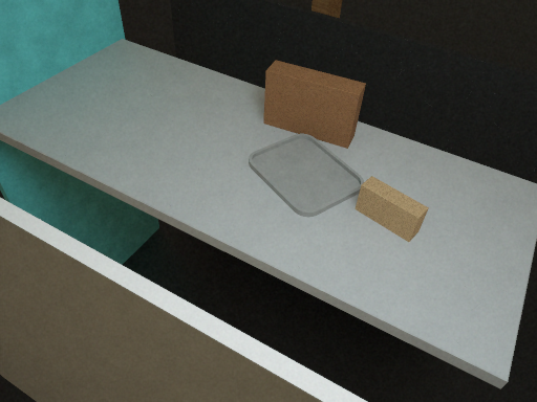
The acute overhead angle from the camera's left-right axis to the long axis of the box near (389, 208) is 42 deg.
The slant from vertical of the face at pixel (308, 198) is 90 deg.
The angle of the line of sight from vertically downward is 45 deg.
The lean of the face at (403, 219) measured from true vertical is 0 deg.
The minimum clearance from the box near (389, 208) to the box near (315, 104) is 7 in.
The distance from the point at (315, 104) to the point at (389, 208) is 12 in.
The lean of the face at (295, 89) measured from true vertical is 0 deg.
